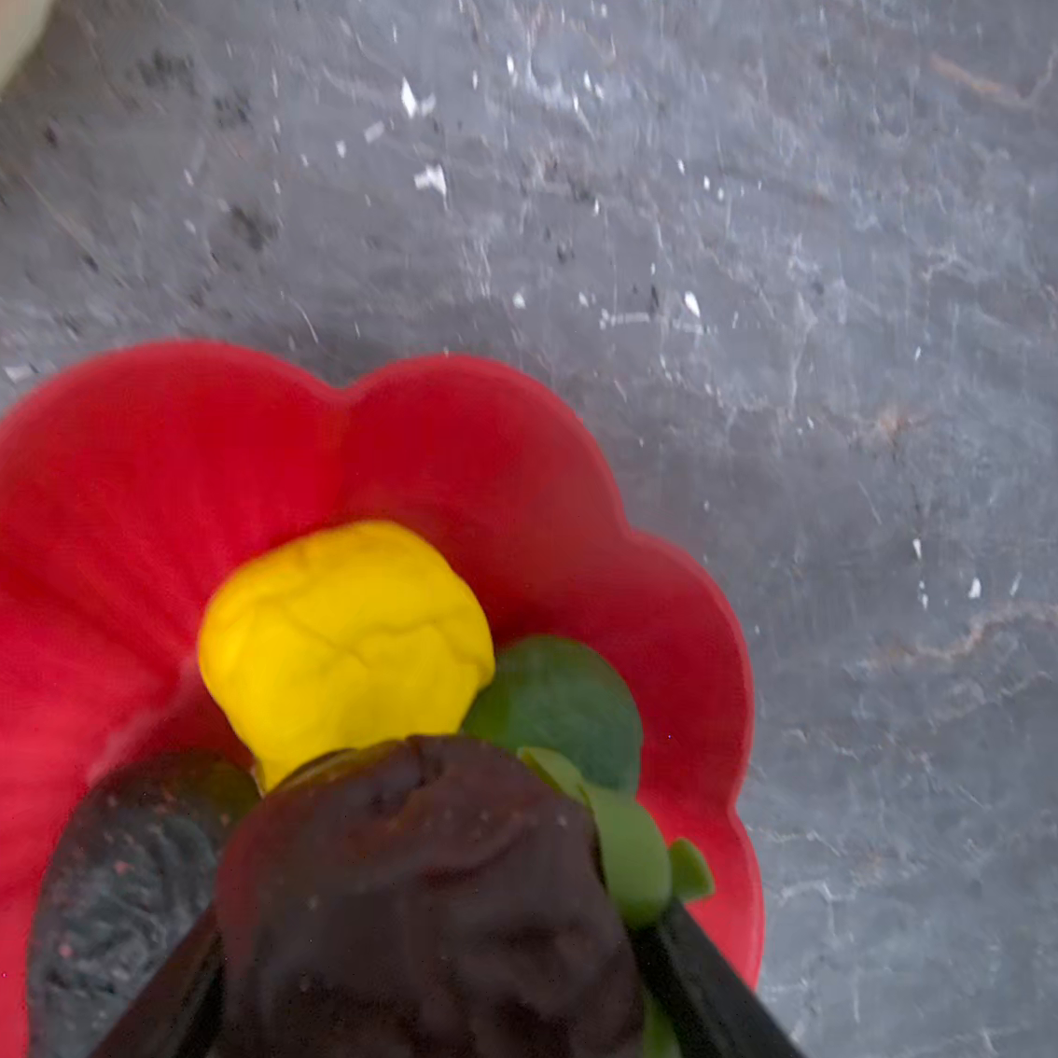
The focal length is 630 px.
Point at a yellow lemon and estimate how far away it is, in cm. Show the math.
Position in the image: (347, 643)
Endpoints: (207, 688), (478, 604)
Size in pixels = √((478 − 207)² + (688 − 604)²) = 284 px
Actual size ≈ 6.5 cm
Depth = focal length × actual size / size in pixels = 630 × 6.5 / 284 = 14.4 cm
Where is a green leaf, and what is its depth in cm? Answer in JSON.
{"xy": [695, 883], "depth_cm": 9.5}
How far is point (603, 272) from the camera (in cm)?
23.6
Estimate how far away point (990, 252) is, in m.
0.321
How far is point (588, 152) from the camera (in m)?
0.233
